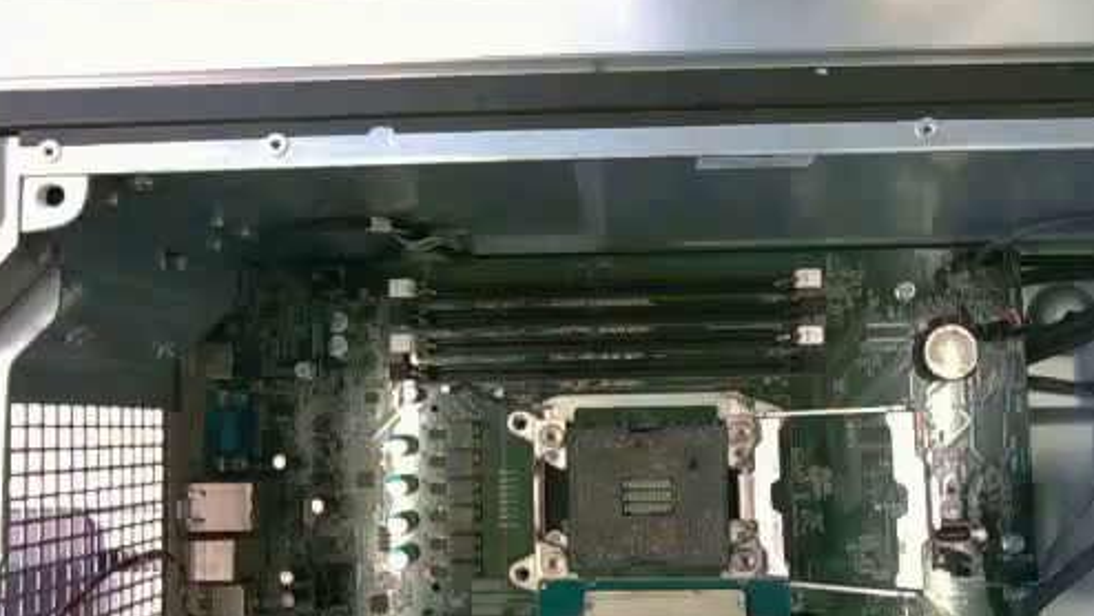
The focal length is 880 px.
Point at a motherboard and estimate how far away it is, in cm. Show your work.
Location: (452, 430)
Endpoints: (253, 516), (1026, 516)
Size in pixels = 1026 - 253 = 773 px
Actual size: about 28.2 cm
Depth = focal length * actual size / size in pixels = 880 * 28.2 / 773 = 32.1 cm
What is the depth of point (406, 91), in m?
0.187
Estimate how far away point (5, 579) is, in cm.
21.9
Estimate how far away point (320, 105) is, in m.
0.187
